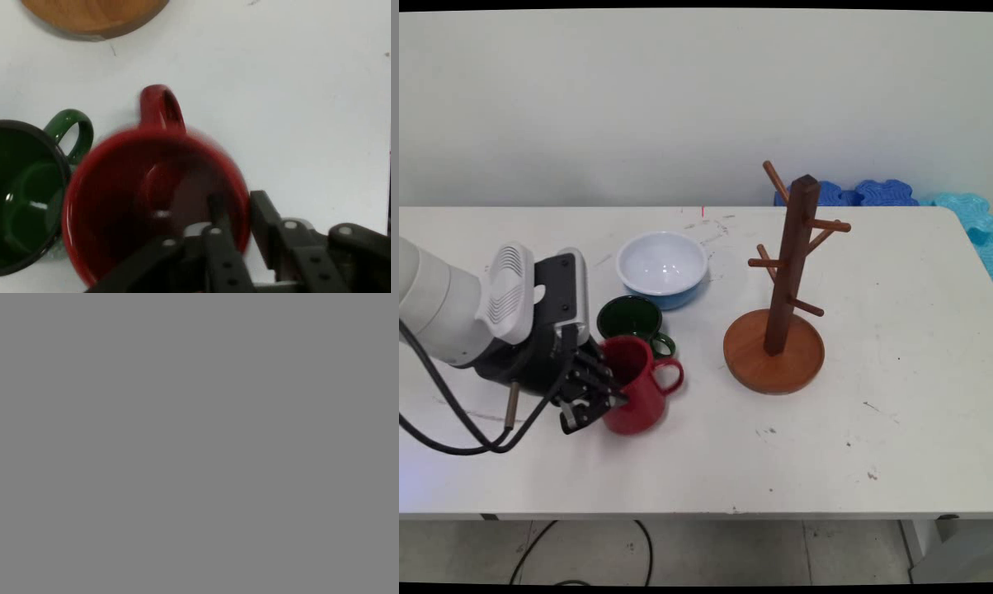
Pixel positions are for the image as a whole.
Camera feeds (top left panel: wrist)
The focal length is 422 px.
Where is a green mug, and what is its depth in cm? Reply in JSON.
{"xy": [0, 196], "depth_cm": 29.9}
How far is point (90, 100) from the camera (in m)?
0.331
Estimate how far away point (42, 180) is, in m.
0.308
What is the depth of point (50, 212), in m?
0.303
